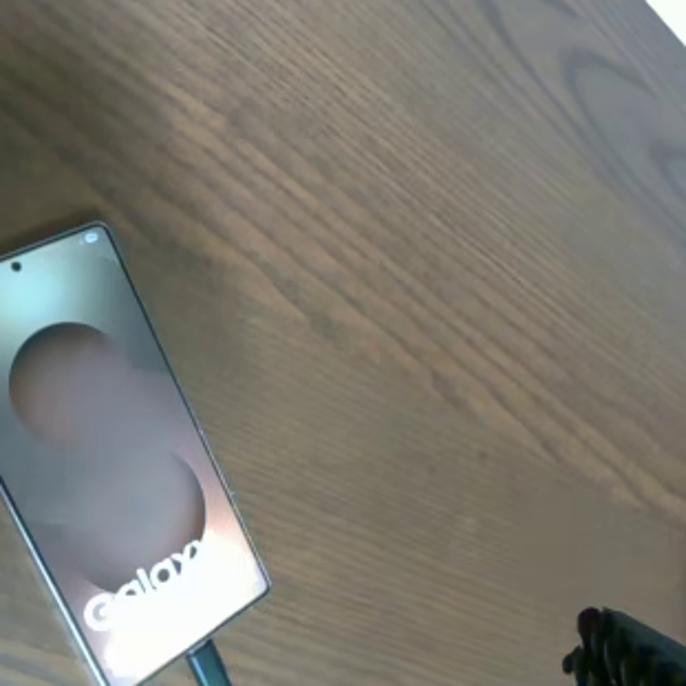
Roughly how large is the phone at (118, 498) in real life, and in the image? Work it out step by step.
Physical size ≈ 16.2 cm
Endpoints: (3, 257), (190, 646)
Apparent size = sqrt((190 - 3)^2 + (646 - 257)^2) = 432 px
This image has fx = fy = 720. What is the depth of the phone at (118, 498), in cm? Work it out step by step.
Depth = focal length * physical size / apparent size = 720 * 16.2 / 432 = 27.0 cm
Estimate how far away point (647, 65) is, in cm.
50.4
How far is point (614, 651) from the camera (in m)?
0.090
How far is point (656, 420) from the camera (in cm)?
47.6
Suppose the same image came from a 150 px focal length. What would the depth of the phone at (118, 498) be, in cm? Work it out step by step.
Depth = focal length * physical size / apparent size = 150 * 16.2 / 432 = 5.6 cm
